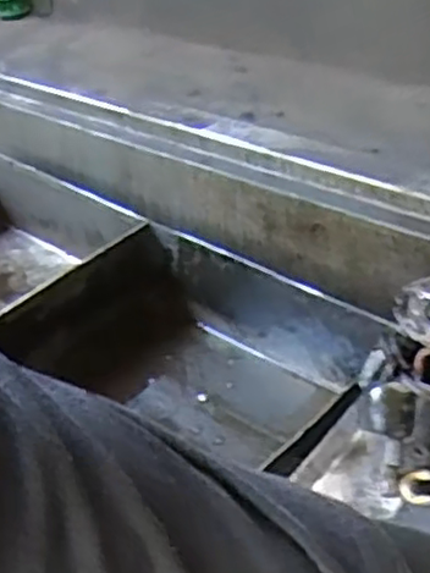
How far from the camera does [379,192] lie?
84.3 cm

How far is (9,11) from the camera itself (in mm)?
1417

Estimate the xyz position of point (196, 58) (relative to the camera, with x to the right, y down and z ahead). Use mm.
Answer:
(-27, -330, 1128)

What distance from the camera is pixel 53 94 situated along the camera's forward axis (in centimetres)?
110.5

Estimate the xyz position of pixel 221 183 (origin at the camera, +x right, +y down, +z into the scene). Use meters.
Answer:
(0.008, -0.121, 0.935)

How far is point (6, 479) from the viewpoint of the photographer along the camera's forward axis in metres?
0.187

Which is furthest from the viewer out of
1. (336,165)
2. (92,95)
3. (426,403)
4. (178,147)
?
(92,95)

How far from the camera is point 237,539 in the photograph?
245 millimetres

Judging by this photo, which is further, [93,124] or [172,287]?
[93,124]

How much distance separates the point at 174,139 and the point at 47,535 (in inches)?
32.50

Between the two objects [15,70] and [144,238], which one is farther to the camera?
[15,70]

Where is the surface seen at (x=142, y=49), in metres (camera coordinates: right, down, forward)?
(-0.111, -0.367, 1.202)

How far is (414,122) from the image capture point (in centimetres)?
90.8

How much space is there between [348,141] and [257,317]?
0.223 metres

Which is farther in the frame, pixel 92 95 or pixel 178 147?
pixel 92 95

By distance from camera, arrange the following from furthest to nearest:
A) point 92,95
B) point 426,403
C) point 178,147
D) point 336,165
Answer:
point 92,95, point 178,147, point 336,165, point 426,403

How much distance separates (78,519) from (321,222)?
2.300 ft

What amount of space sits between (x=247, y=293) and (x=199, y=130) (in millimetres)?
213

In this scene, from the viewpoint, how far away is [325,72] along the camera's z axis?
1065mm

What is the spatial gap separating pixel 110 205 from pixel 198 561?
796mm

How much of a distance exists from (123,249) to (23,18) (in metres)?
0.692

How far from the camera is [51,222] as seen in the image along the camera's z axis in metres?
1.107

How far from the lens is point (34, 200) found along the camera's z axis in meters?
1.100
